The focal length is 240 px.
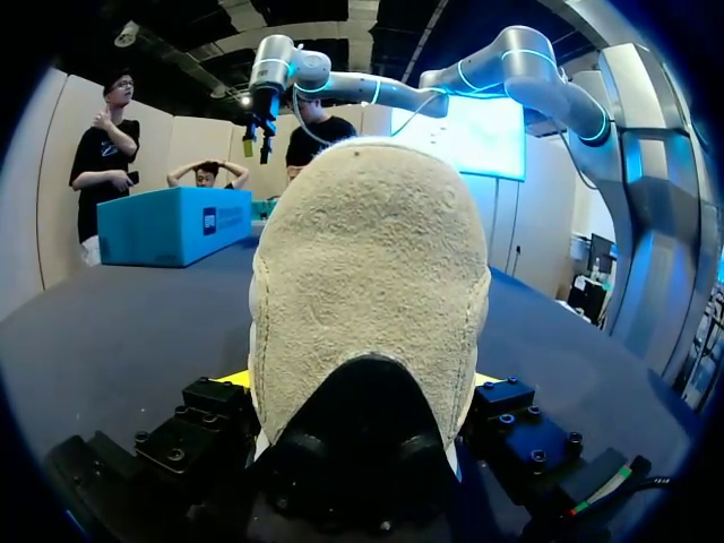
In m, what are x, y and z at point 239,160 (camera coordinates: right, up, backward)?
(-1.370, 1.324, -2.232)

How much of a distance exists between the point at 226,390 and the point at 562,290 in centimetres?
318.7

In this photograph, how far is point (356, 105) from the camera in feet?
6.119

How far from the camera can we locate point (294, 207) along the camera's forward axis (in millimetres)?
64

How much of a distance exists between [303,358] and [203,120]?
2.980 metres

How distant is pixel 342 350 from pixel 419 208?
0.043 m

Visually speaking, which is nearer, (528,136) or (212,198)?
(212,198)

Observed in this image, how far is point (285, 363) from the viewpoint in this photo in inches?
2.44

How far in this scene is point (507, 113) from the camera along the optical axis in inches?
43.99

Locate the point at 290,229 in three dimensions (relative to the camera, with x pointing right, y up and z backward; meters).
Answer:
(-0.020, 0.013, -0.065)

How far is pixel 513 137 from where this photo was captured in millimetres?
1155

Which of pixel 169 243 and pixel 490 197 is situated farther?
pixel 490 197

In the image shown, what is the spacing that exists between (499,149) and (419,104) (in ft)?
3.486

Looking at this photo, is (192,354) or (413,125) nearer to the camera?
(192,354)

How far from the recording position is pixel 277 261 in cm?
6.5

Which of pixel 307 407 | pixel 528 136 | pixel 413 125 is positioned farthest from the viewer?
pixel 528 136

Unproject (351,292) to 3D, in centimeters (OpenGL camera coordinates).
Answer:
(-0.2, -0.4, -6.2)

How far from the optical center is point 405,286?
0.063 metres

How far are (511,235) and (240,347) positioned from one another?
8.392 feet

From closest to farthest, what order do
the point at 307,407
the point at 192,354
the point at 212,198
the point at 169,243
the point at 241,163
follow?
the point at 307,407 → the point at 192,354 → the point at 169,243 → the point at 212,198 → the point at 241,163

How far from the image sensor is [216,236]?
452 mm

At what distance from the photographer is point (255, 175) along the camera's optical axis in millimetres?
2269

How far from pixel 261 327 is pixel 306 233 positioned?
3.0 cm
